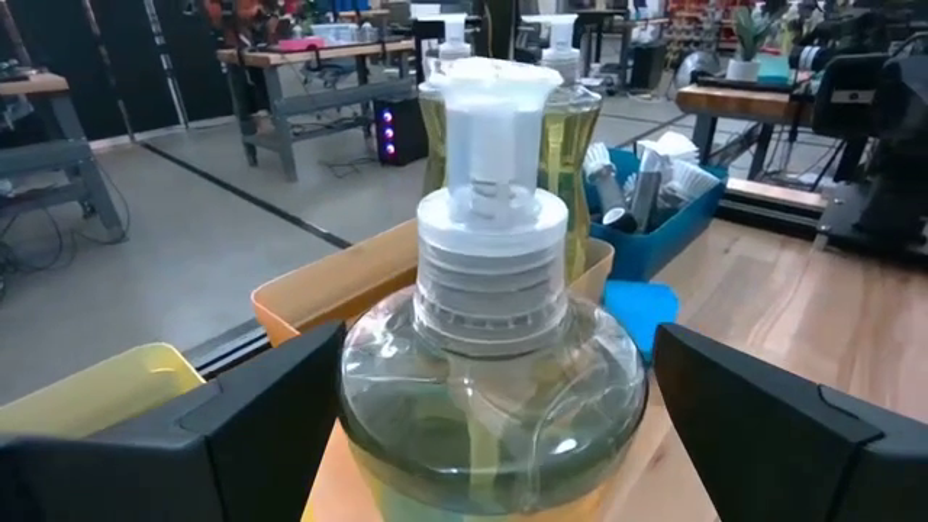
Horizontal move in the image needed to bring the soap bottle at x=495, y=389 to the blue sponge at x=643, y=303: right.
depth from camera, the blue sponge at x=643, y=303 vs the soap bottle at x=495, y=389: farther
